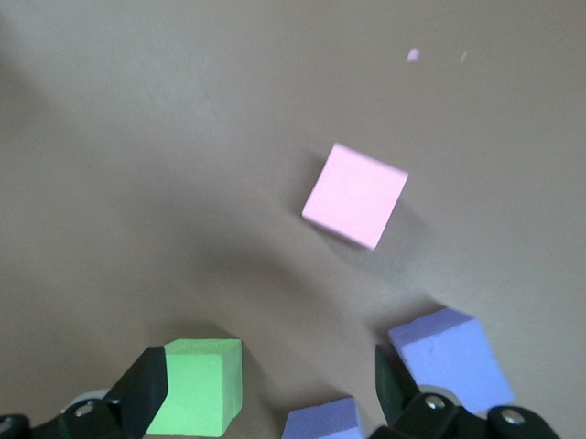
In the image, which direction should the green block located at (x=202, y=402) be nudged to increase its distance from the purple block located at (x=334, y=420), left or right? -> left
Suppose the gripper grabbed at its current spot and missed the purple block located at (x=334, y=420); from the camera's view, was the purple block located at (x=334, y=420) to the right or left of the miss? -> right
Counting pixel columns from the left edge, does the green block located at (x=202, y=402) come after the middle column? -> no
